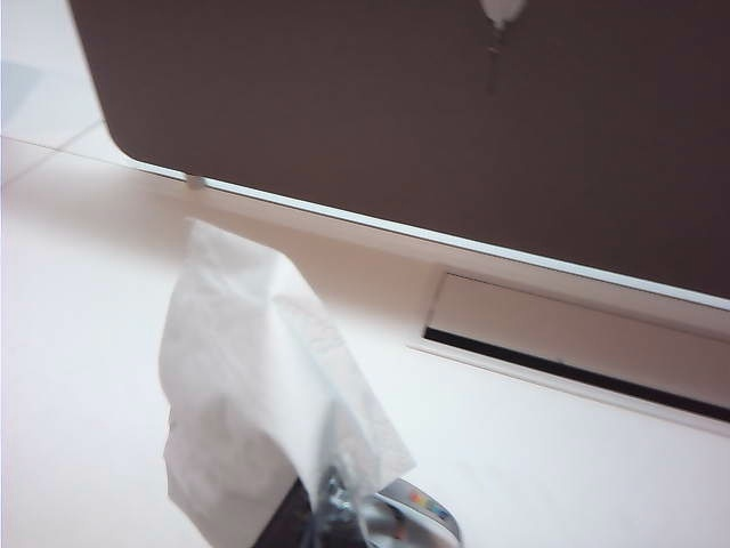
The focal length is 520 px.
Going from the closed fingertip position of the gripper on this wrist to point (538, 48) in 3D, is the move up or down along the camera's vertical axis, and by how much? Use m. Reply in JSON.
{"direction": "up", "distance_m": 0.208}

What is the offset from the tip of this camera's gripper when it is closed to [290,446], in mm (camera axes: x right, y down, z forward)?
(-6, -5, 1)

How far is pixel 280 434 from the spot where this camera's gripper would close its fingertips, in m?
0.011

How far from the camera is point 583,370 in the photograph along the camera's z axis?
453 mm

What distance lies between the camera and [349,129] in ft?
1.629

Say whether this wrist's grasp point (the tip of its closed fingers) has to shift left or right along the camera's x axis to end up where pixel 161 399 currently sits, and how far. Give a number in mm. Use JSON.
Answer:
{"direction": "left", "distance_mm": 157}

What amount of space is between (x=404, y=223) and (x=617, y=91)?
0.761ft

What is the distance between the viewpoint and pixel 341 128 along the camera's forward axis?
49.8cm

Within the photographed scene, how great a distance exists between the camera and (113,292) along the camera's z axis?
0.491m

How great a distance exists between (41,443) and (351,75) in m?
0.381

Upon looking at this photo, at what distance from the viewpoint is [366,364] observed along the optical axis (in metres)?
0.446

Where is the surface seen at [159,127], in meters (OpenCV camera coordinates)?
(-0.231, -0.158, 0.567)

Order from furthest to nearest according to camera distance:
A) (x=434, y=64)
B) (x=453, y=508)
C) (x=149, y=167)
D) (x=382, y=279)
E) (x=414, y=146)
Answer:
(x=149, y=167) > (x=382, y=279) > (x=414, y=146) > (x=434, y=64) > (x=453, y=508)

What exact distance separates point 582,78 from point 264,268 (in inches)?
14.17

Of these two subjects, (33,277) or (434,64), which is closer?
(434,64)

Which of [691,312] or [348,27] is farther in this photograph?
[691,312]

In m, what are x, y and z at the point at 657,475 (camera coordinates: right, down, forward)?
(0.212, 0.151, 0.387)

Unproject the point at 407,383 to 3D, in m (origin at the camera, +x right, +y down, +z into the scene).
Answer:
(0.030, 0.093, 0.434)

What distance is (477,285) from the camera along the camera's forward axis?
20.54 inches

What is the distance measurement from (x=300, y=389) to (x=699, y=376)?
0.464 meters

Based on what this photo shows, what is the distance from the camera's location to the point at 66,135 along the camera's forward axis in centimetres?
69.0

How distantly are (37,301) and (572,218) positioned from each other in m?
0.499

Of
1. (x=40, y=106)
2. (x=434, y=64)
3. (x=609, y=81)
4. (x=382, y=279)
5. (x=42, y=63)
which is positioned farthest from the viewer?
(x=42, y=63)

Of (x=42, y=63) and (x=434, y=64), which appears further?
(x=42, y=63)

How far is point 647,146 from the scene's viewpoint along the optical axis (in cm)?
42.0

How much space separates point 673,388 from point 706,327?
94mm

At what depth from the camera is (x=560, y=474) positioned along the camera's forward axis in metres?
0.384
